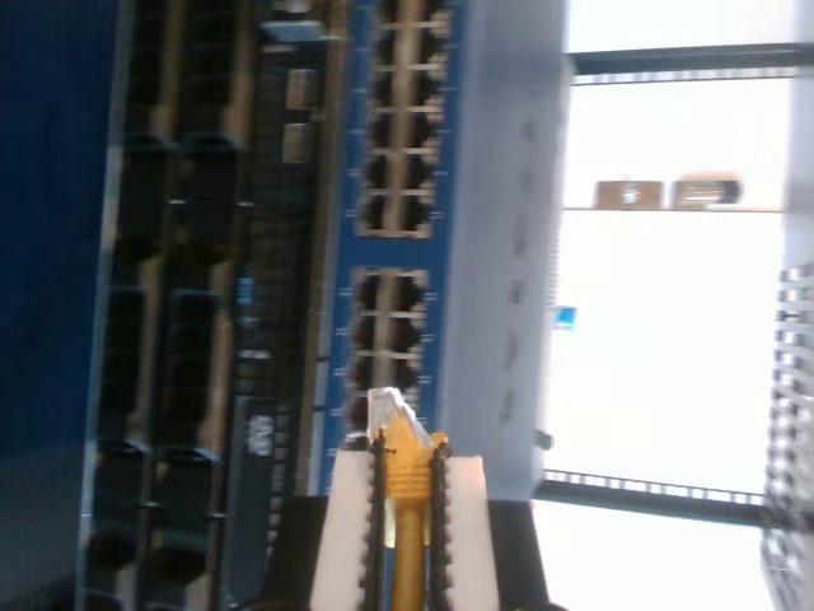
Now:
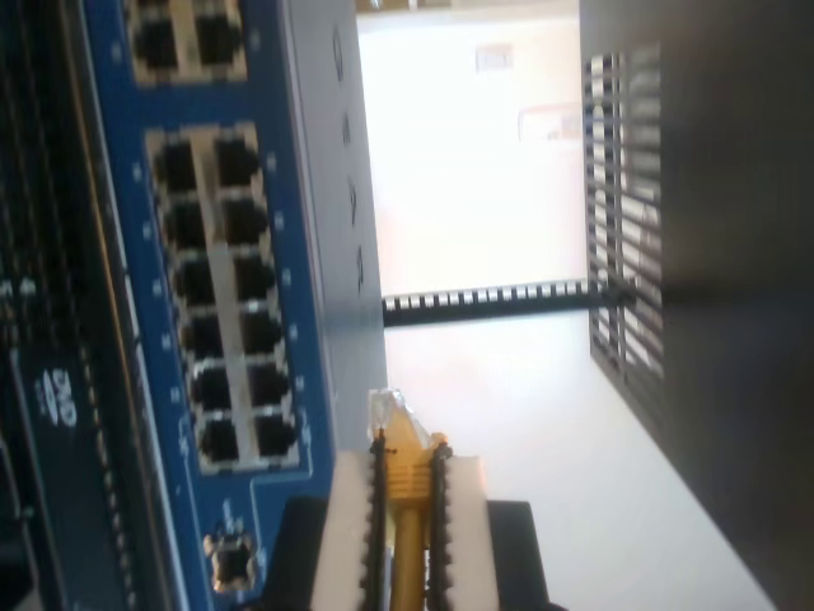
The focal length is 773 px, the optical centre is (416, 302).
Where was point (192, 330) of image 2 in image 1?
[355, 409]
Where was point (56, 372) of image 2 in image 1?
[262, 417]
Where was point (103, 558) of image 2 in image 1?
[257, 562]
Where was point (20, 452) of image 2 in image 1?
[225, 468]
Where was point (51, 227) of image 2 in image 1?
[284, 319]
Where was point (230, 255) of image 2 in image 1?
[392, 360]
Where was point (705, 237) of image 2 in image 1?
out of view
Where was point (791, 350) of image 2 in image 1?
out of view
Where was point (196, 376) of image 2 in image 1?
[350, 443]
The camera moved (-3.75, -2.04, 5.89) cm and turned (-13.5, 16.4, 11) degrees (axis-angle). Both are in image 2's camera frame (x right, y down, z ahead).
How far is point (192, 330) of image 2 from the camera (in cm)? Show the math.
In image 1: (355, 409)
Lens distortion: small
With the camera's turn undone = (355, 409) rotated by (13.5, -16.4, -11) degrees = (128, 259)
Shift in y = 259 − 330 = -71 px
Pixels from centre = 259 − 302 = -43 px
Depth = (focal length × move down − pixels from centre × move ahead) ÷ shift = (773 × (-2.04) − (-43) × 5.89) ÷ (-71) = (-1576.92 − (-253.27)) ÷ (-71) = -1323.65 ÷ (-71) = 18.6 cm
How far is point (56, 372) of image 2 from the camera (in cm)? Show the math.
In image 1: (262, 417)
Lens distortion: small
With the camera's turn undone = (262, 417) rotated by (13.5, -16.4, -11) degrees = (25, 289)
Shift in y = 289 − 372 = -83 px
Pixels from centre = 289 − 302 = -13 px
Depth = (focal length × move down − pixels from centre × move ahead) ÷ shift = (773 × (-2.04) − (-13) × 5.89) ÷ (-83) = (-1576.92 − (-76.57)) ÷ (-83) = -1500.35 ÷ (-83) = 18.1 cm
